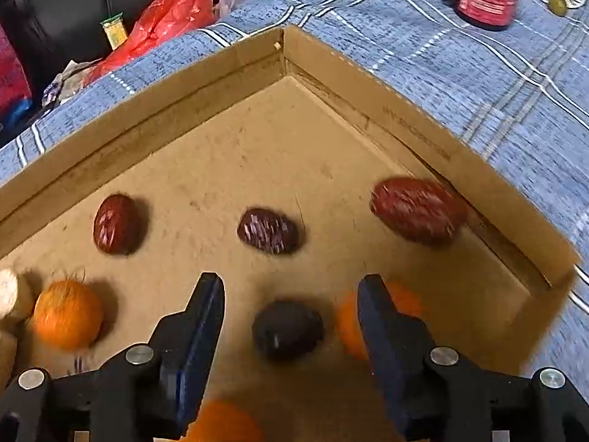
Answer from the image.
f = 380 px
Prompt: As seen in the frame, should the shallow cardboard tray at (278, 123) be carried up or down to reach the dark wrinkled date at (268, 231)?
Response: down

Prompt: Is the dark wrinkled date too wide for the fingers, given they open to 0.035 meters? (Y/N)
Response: N

